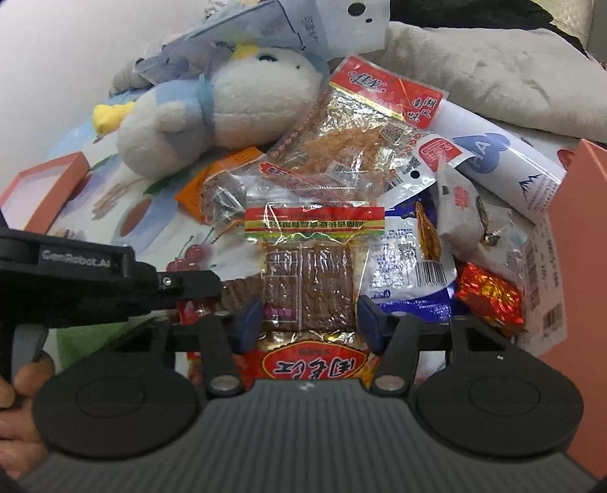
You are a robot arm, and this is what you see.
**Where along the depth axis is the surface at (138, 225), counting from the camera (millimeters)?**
Approximately 243 mm.

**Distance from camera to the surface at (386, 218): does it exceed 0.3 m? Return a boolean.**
False

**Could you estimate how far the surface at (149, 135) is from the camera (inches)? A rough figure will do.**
Approximately 8 in.

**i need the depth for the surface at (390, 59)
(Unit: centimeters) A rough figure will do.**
Approximately 31 cm.

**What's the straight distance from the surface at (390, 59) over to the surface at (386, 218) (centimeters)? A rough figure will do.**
Approximately 25 cm.

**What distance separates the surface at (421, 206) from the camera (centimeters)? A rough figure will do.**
Approximately 20 cm.

